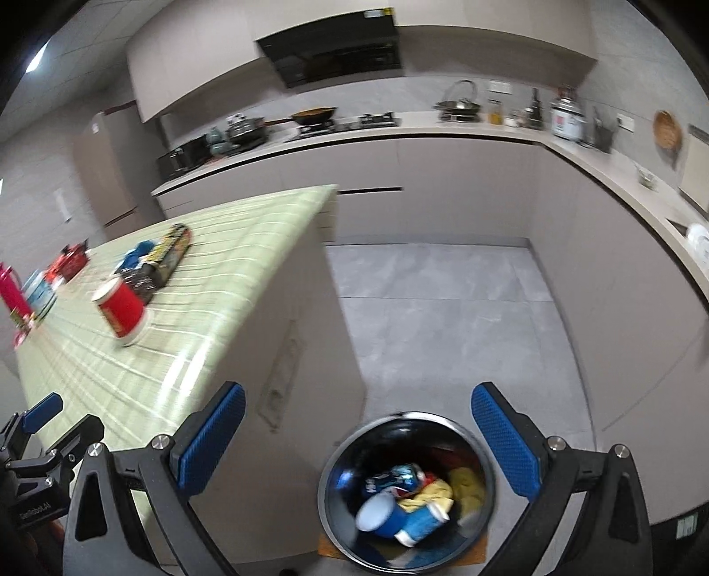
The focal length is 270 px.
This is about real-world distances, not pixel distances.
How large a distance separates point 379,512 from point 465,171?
1.626m

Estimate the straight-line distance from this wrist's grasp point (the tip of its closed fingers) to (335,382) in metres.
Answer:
0.638

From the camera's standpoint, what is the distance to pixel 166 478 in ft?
0.160

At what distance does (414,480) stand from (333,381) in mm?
369

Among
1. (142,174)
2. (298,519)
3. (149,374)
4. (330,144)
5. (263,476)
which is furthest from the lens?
(142,174)

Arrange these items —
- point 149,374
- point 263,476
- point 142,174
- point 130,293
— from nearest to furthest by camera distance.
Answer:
1. point 149,374
2. point 130,293
3. point 263,476
4. point 142,174

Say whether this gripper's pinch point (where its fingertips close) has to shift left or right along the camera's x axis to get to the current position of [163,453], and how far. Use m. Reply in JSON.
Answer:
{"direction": "left", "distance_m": 0.060}

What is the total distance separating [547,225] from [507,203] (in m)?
0.310

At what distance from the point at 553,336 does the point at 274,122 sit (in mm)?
2083

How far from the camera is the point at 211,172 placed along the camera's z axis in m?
1.637

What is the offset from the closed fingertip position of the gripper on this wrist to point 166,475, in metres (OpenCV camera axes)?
(-0.054, 0.010, -0.079)

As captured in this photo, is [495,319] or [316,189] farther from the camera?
[495,319]

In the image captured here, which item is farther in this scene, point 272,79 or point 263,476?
point 272,79

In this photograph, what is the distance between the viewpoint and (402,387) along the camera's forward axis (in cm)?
111.9

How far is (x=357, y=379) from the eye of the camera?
38.71 inches

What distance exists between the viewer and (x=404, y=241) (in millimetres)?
1823

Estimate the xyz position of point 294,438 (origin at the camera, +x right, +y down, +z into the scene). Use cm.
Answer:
(-12.4, 26.2, 48.2)

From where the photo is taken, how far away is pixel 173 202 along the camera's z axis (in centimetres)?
185.9

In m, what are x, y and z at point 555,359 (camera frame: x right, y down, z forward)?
(0.953, 0.258, 1.036)

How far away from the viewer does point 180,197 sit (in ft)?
5.939

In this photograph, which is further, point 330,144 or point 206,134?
point 206,134

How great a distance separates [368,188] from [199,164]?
1540mm

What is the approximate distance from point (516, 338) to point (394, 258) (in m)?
0.928

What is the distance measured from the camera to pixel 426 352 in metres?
1.223

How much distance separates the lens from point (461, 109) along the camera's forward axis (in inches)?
51.86

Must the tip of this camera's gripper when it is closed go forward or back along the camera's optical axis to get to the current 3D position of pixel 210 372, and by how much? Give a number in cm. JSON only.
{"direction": "forward", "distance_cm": 11.6}

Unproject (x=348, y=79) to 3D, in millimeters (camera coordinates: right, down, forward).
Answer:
(-59, -1643, 1471)
